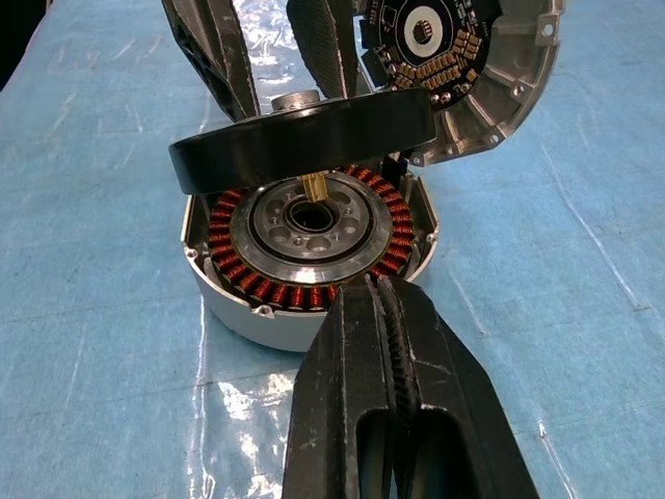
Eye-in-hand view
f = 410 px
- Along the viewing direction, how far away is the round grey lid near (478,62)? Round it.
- ~13 centimeters
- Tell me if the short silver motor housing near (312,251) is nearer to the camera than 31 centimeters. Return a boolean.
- True
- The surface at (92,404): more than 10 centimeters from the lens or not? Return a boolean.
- True
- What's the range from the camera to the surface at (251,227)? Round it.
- ~14 centimeters
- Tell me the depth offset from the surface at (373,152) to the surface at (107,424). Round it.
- ~4 centimeters
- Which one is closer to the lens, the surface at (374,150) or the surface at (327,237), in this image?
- The surface at (374,150)
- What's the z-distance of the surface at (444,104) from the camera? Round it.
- ~15 centimeters
